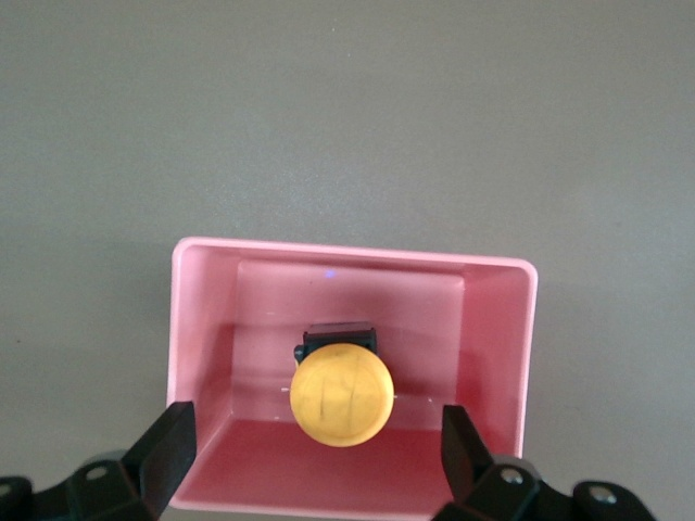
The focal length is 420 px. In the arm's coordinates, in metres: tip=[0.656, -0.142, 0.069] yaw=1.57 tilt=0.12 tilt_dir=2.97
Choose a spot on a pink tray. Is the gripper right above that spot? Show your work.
Pink tray: pixel (450, 315)
Where the gripper would land: (322, 415)
Gap right in the image ≈ 0.070 m
Gap up in the image ≈ 0.029 m
Image right, in the arm's axes = (cos(yaw), sin(yaw)) = (cos(1.57), sin(1.57)) = (0.001, 1.000)
Image up, in the arm's axes = (-sin(yaw), cos(yaw)) = (-1.000, 0.001)
Move = gap right · image right + gap up · image up = 0.070 · (0.001, 1.000) + 0.029 · (-1.000, 0.001) = (-0.029, 0.070) m
Goal = tip + move = (0.656, -0.142) + (-0.029, 0.070) = (0.627, -0.072) m
Length of the move = √((-0.029)² + 0.070²) = 0.076 m
Lined up (within 0.02 m)? 0.076 ≥ 0.02, so no
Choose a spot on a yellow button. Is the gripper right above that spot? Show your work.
Yellow button: pixel (341, 391)
Where the gripper would land: (322, 415)
Gap right in the image ≈ 0.008 m
Gap up in the image ≈ 0.013 m
Image right, in the arm's axes = (cos(yaw), sin(yaw)) = (cos(1.57), sin(1.57)) = (0.001, 1.000)
Image up, in the arm's axes = (-sin(yaw), cos(yaw)) = (-1.000, 0.001)
Move = gap right · image right + gap up · image up = 0.008 · (0.001, 1.000) + 0.013 · (-1.000, 0.001) = (-0.013, 0.008) m
Goal = tip + move = (0.656, -0.142) + (-0.013, 0.008) = (0.643, -0.134) m
Length of the move = √((-0.013)² + 0.008²) = 0.015 m
Lined up (within 0.02 m)? 0.015 < 0.02, so yes
